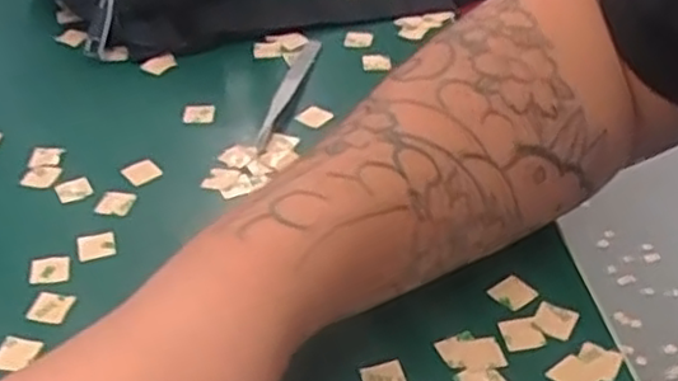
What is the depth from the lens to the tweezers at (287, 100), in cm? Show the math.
Edges: (313, 40), (257, 151)
Actual span across the view ≈ 6.7 cm
Apparent span = √((313 - 257)² + (151 - 40)²) = 124 px
Focal length ≈ 820 px
Depth = focal length · actual span / apparent span = 820 · 6.7 / 124 = 44.3 cm
